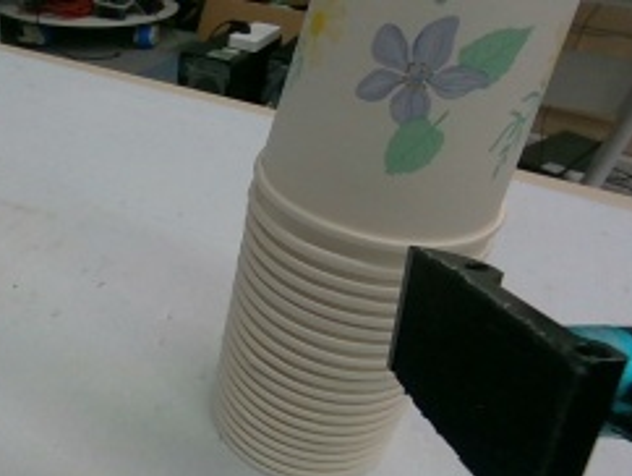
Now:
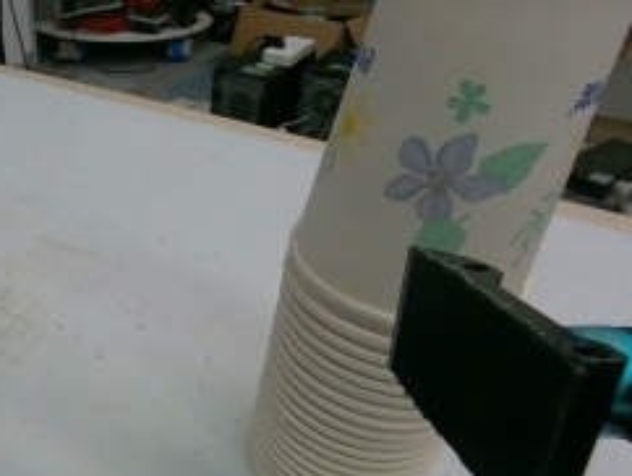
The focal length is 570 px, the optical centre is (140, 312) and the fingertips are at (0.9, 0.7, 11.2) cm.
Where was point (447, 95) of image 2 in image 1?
out of view
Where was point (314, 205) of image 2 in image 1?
[281, 121]
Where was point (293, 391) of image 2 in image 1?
[260, 332]
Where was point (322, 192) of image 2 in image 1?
[290, 102]
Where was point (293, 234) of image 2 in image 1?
[258, 160]
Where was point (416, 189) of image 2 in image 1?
[391, 86]
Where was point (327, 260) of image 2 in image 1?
[297, 179]
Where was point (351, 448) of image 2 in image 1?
[321, 391]
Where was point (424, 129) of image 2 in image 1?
[400, 15]
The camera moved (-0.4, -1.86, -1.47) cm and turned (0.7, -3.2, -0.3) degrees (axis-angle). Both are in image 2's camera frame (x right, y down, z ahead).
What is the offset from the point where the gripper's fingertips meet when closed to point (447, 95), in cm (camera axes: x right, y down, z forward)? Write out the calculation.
Match in image 1: out of view, so can't triangulate
Estimated depth ≈ 12.6 cm
Right of the camera = (x - centre x) · depth / focal length = (447 - 140) · 12.6 / 570 = 6.8 cm
Down from the camera = (y - centre y) · depth / focal length = (95 - 312) · 12.6 / 570 = -4.8 cm
Offset = (right, down, depth) - fingertips = (6.8, -4.8, 12.6) - (0.9, 0.7, 11.2) = (5.9, -5.5, 1.4) cm
Between the fingers? no
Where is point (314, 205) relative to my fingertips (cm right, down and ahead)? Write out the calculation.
Match in image 1: (281, 121)
Lens distortion: small
Corrected for the turn = (281, 121) rotated by (-0.7, 3.2, 0.3) degrees = (316, 127)
Disparity in y = 127 - 205 = -78 px
Pixels from centre = 127 - 312 = -185 px
Depth = (focal length · move down - pixels from centre · move ahead) / disparity = (570 · (-1.86) - (-185) · (-1.47)) / (-78) = (-1060.2 - 271.95) / (-78) = -1332.15 / (-78) = 17.1 cm
Right of the camera = (x - centre x) · depth / focal length = (314 - 140) · 17.1 / 570 = 5.2 cm
Down from the camera = (y - centre y) · depth / focal length = (205 - 312) · 17.1 / 570 = -3.2 cm
Offset = (right, down, depth) - fingertips = (5.2, -3.2, 17.1) - (0.9, 0.7, 11.2) = (4.3, -3.9, 5.9) cm
Between the fingers? no
